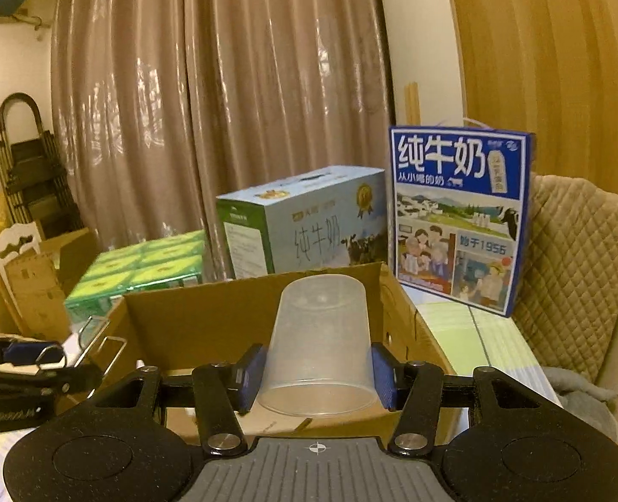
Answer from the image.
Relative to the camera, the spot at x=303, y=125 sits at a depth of 131 centimeters.
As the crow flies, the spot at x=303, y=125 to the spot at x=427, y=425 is 138 centimeters.
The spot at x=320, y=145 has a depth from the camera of 131 centimeters.
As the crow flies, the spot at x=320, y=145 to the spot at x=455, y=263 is 98 centimeters.
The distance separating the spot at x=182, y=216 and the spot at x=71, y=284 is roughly 70 centimeters.
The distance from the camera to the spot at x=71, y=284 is 96 centimeters.
